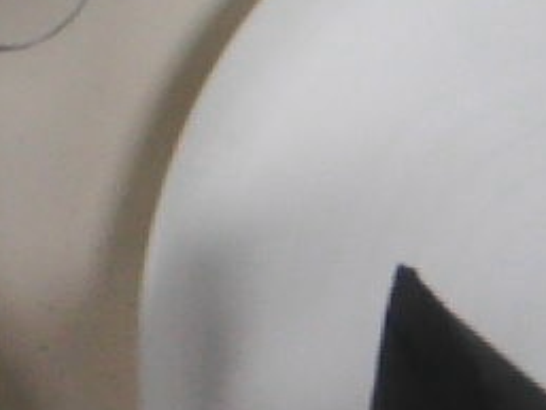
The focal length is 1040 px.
Give me the depth of point (417, 81). In centimetres, please. 18.4 cm.
What's the distance between point (319, 349) and point (432, 120) in centimetres? 4.5 cm.
Please tell me the depth of point (506, 351) as seen from the camera. In centimetres, please. 18.5 cm.
how far away is point (532, 177) from the camera in this shot
In centimetres, please. 19.0 cm.
How far back from the lens is point (100, 402) in centimetres? 16.3 cm.
Say the depth of point (527, 120). In centimetres, please. 19.1 cm.
Is distance camera to point (319, 349) smaller than 30 cm? Yes.
